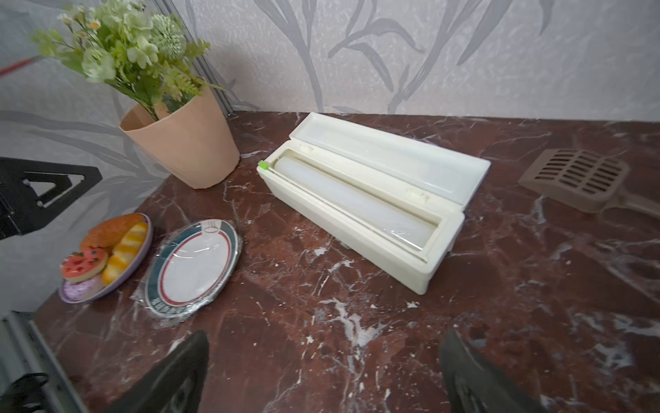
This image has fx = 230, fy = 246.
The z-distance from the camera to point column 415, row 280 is 278 millimeters.
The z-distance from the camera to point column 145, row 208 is 610 millimeters.
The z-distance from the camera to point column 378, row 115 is 570 millimeters.
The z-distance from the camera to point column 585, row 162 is 331 millimeters.
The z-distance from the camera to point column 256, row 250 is 432 millimeters.
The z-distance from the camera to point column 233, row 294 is 389 millimeters.
